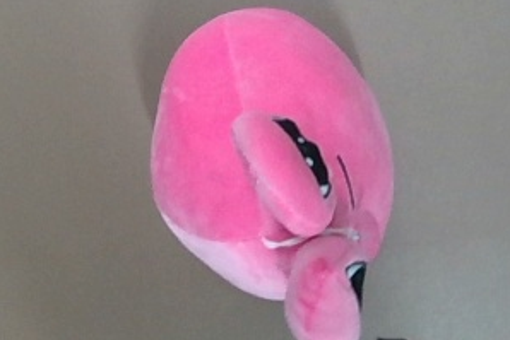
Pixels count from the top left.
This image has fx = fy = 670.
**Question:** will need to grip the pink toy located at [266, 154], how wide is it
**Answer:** 16.1 cm.

